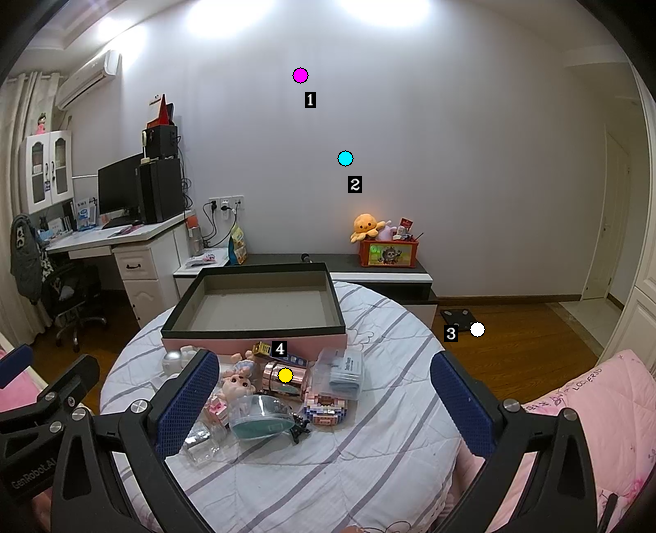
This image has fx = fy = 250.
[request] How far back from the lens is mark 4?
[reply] 291mm
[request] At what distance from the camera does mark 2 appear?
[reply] 1377mm
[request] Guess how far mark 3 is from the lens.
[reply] 1506mm
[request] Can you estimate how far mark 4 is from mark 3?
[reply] 1664mm
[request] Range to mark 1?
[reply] 1133mm
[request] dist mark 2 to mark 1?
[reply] 609mm
